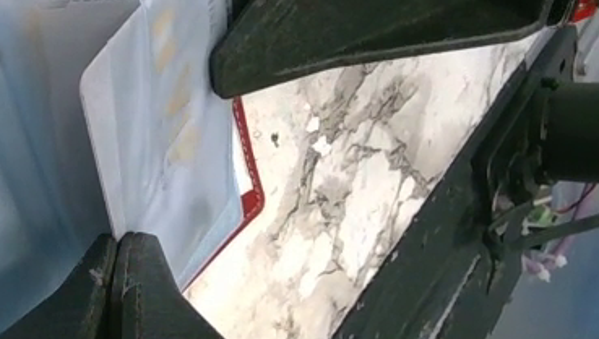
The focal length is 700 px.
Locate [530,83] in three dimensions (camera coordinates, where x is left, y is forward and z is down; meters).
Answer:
(-0.137, 0.465, -0.053)

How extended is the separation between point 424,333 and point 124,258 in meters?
0.267

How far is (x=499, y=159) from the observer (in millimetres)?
421

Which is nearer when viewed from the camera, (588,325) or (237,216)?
(237,216)

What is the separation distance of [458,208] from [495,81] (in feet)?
0.281

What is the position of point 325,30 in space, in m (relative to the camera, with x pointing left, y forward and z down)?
(-0.005, 0.167, -0.032)

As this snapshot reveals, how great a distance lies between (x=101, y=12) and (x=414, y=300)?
0.846 ft

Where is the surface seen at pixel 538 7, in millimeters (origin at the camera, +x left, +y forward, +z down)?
(-55, 181, -39)

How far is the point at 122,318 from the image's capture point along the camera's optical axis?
0.310ft

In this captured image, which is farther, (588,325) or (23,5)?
(588,325)

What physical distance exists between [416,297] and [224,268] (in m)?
0.159

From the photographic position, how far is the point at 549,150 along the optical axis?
0.463 m

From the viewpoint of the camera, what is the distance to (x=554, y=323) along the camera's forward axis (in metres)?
0.590

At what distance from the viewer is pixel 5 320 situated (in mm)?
138

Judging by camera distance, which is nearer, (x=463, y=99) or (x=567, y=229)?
(x=463, y=99)

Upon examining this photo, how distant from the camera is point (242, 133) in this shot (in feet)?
0.703

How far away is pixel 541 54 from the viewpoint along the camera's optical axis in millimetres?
498

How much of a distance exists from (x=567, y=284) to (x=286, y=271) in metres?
0.430

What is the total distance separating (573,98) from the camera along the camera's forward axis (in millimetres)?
460

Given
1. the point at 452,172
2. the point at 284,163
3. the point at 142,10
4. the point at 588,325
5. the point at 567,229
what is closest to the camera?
the point at 142,10

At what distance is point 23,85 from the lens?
134 millimetres

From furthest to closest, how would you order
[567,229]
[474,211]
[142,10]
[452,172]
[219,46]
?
[567,229] > [474,211] > [452,172] > [219,46] > [142,10]

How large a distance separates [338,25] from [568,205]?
409 mm
